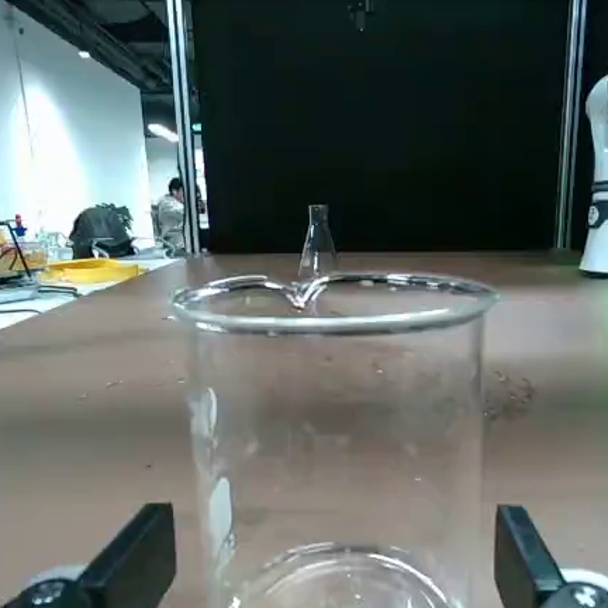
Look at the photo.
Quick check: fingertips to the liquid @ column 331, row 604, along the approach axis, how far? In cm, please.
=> 0.6
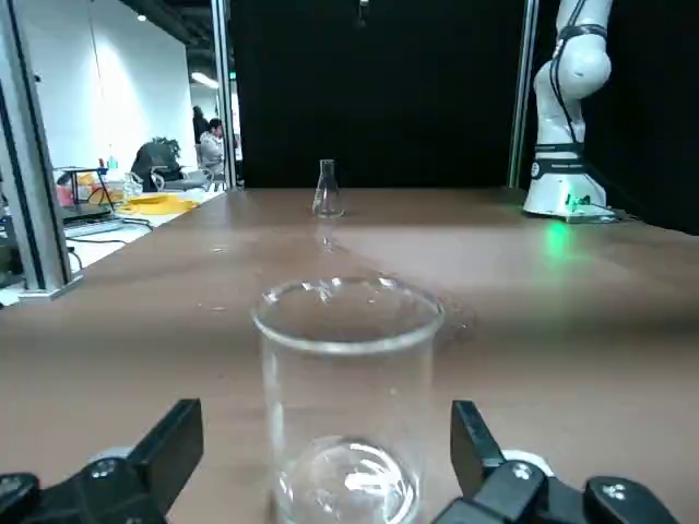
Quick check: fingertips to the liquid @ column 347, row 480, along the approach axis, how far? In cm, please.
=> 5.7
